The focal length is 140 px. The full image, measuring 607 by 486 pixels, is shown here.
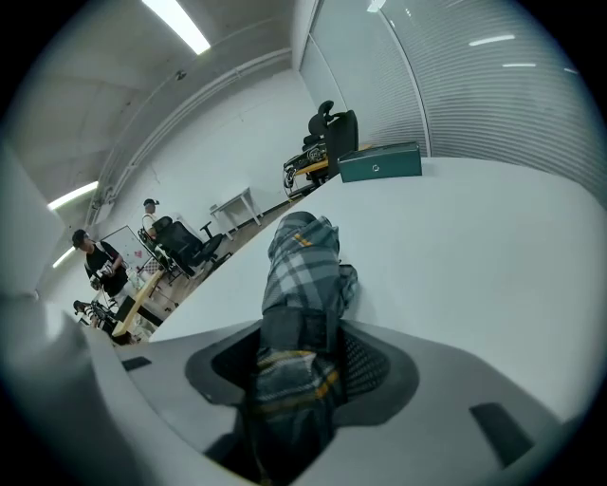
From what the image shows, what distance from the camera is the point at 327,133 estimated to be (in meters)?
0.78

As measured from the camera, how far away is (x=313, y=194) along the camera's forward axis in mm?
465

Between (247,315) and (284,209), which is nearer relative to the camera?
(247,315)

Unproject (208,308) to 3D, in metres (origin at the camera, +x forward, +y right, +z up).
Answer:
(0.225, -0.178, -0.119)

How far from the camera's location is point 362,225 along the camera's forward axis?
0.23m

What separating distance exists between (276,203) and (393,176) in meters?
2.92

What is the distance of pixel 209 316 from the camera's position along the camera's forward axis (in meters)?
0.21

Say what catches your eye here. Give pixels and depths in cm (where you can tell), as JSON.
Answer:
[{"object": "table", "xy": [475, 237]}, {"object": "plaid folded umbrella", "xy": [302, 251], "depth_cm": 10.2}]

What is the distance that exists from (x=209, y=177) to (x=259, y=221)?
139.2 centimetres

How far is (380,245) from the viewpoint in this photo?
0.18 metres

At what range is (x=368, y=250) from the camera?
0.18 m

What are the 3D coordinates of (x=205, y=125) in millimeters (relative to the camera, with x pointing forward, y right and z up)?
(1897, -1831, 2214)

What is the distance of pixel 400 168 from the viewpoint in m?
0.30

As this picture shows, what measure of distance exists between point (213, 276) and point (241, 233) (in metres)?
2.77

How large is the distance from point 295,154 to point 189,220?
276.0 cm

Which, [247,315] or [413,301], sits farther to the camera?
[247,315]

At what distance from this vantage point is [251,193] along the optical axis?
9.178ft

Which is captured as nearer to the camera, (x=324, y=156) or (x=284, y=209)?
(x=324, y=156)
